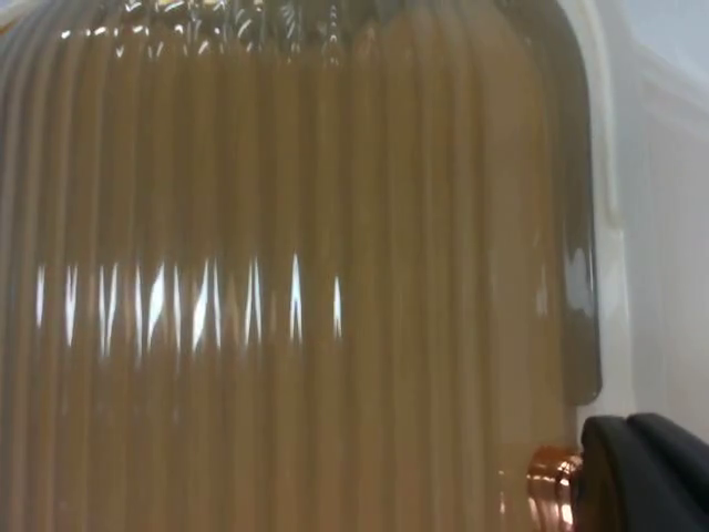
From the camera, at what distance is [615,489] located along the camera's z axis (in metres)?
0.117

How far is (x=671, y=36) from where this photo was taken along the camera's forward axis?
28.2cm

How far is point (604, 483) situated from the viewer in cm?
12.0

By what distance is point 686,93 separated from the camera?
0.275m
